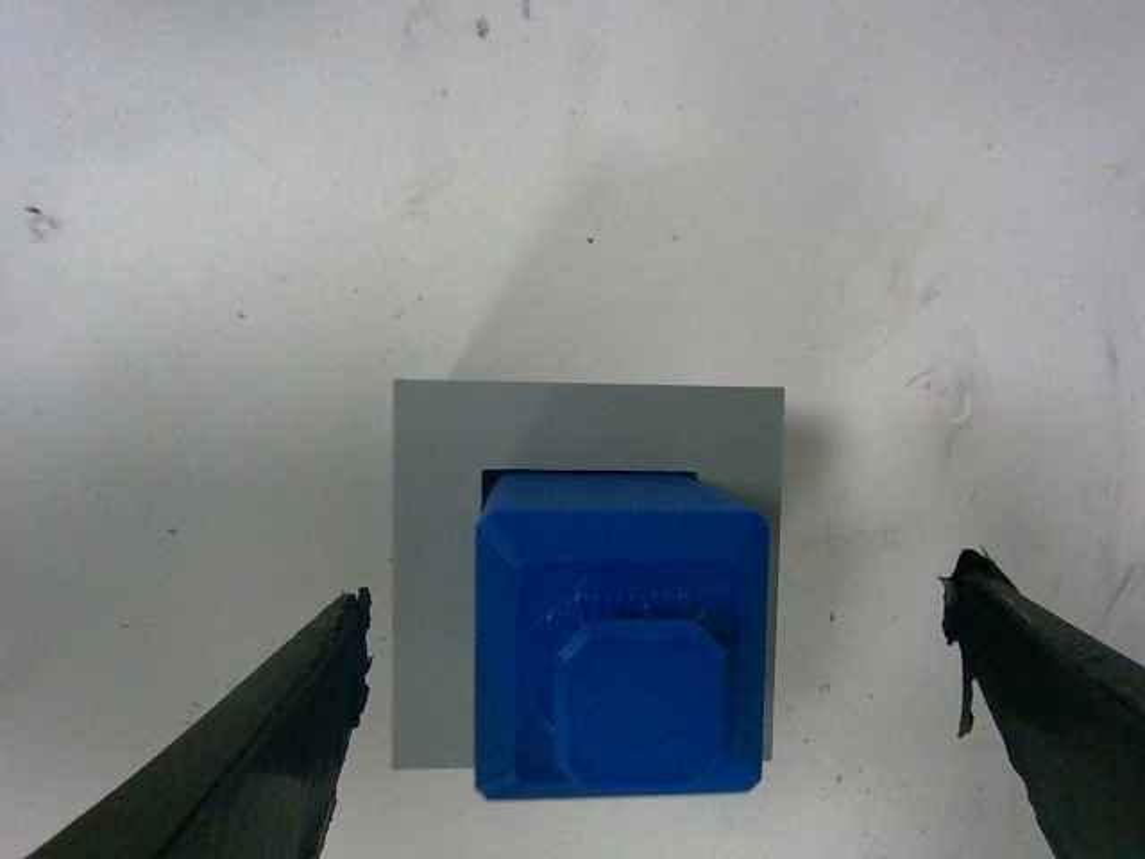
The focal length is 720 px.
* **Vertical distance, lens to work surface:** 237 mm.
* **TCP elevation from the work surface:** 139 mm.
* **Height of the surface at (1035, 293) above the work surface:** 0 mm.
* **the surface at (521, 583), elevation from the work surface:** 135 mm.
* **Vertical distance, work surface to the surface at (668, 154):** 0 mm.
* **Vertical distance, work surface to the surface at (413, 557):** 72 mm.
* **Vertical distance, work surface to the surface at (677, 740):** 146 mm.
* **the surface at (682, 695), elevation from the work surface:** 146 mm.
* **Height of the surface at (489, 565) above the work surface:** 128 mm.
